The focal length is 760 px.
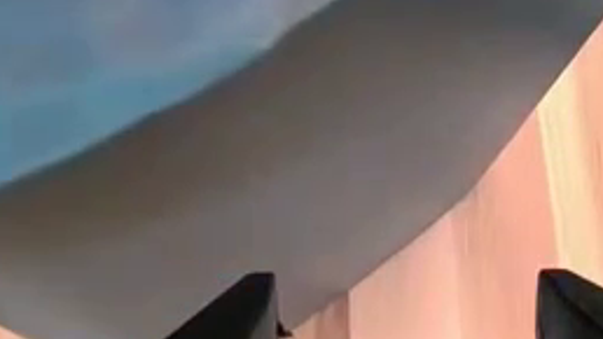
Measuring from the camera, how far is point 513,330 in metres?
0.290

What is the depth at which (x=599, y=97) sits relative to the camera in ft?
1.105

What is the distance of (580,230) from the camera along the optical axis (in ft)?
1.012

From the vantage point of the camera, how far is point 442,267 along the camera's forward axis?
300 mm

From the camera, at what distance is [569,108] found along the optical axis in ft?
1.094

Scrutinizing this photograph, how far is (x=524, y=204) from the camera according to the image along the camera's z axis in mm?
313

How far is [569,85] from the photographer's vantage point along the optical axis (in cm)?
33.9
